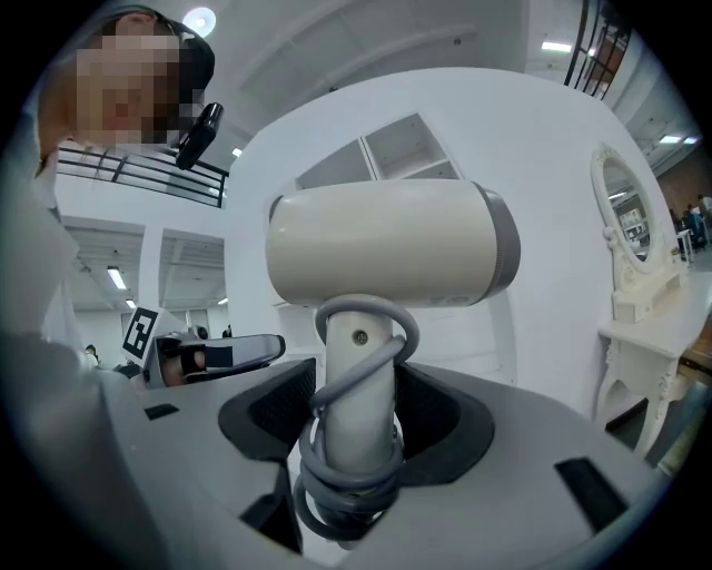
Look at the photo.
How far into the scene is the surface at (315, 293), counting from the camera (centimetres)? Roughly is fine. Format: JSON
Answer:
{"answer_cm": 8}
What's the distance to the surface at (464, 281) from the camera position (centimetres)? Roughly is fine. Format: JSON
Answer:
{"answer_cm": 7}
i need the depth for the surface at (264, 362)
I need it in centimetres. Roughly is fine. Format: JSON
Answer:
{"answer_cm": 15}
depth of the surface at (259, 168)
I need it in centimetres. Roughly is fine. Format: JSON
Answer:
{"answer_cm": 149}
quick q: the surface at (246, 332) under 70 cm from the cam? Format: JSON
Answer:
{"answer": false}
